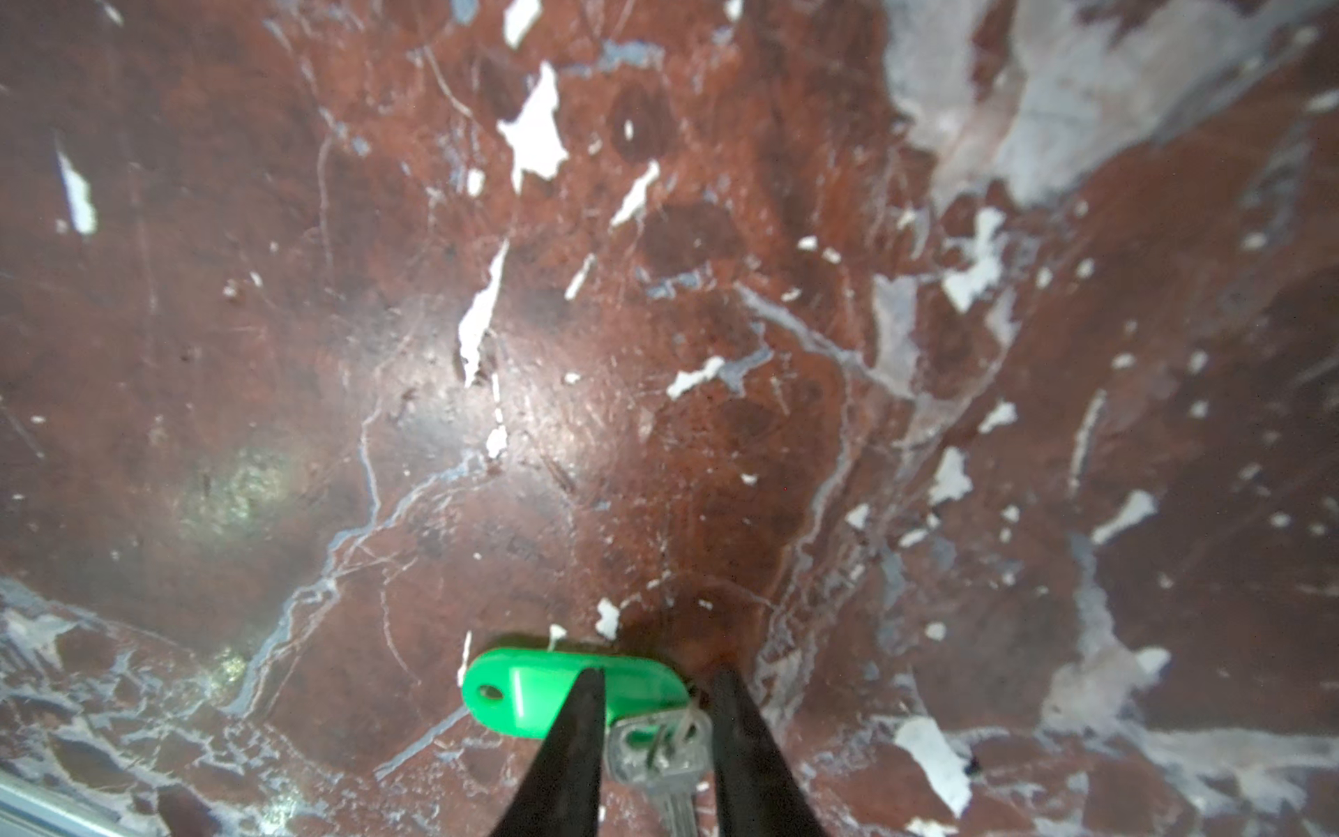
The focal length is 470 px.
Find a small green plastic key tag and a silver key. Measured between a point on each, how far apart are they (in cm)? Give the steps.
Small green plastic key tag: pixel (518, 681), depth ≈ 10.0 cm
Silver key: pixel (657, 748), depth ≈ 9.5 cm
Offset across the image ≈ 3.1 cm
Depth offset = 10.0 - 9.5 = 0.5 cm
Distance = √(offset across the image² + depth offset²) = √(3.1² + 0.5²) = 3.1 cm
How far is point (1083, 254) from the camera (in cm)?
6.5
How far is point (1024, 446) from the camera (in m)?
0.075
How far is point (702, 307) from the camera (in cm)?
7.4
